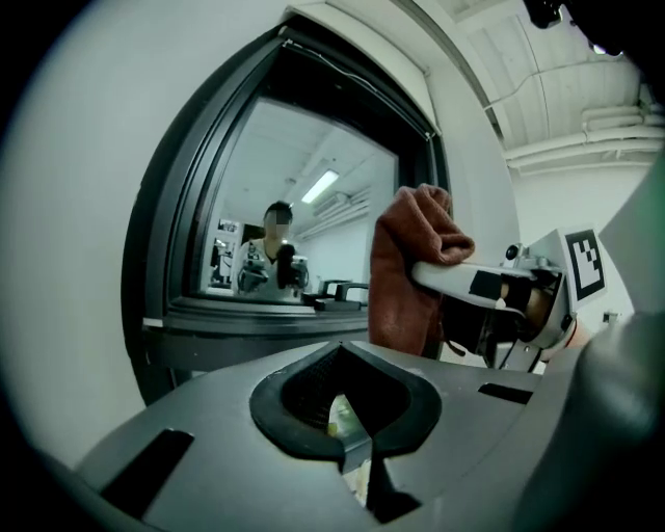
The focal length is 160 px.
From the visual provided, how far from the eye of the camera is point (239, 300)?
0.31 meters

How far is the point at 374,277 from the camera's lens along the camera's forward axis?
0.13 metres

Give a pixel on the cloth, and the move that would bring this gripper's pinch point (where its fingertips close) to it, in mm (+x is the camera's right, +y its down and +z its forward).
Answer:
(410,280), offset (57, -40, 18)

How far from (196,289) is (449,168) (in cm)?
94.4

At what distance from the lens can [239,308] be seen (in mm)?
242

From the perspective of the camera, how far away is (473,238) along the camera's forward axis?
431 mm

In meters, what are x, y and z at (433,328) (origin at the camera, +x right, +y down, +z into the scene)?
(0.090, 0.059, 0.124)

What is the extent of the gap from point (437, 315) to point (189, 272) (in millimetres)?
411

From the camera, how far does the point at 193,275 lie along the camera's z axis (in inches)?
10.82

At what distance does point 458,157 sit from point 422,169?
0.17m

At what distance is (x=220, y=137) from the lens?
22.7 cm

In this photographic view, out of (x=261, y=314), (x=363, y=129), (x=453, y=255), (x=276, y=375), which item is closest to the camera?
(x=276, y=375)

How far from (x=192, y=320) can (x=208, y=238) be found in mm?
259

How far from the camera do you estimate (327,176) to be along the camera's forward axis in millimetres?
2127

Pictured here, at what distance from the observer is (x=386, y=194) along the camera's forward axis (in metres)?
0.73

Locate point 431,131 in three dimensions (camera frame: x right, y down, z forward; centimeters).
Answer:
(41.9, -58.0, 49.5)

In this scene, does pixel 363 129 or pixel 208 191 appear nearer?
pixel 208 191

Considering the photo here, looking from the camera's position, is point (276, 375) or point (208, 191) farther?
point (208, 191)

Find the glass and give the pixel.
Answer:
[302, 207]
